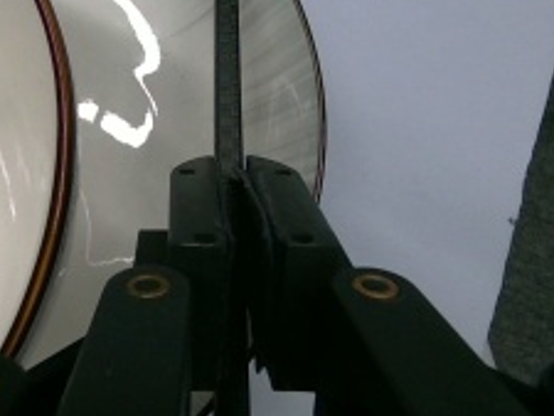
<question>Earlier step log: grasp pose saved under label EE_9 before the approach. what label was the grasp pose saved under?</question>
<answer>EE_9</answer>
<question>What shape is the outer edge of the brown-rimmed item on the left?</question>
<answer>Its edge is curved, like part of a circle.</answer>
<question>Depth reading at pixel (434, 264)?</question>
<answer>15.9 cm</answer>
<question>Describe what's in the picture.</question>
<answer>A black gripper holds a thin dark strip upright over shiny pale dishes with brown rims, with a plain pale surface and a dark grey-green textured patch to the right.</answer>
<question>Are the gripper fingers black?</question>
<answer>Yes, the gripper fingers are black.</answer>
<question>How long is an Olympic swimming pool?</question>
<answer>50 metres</answer>
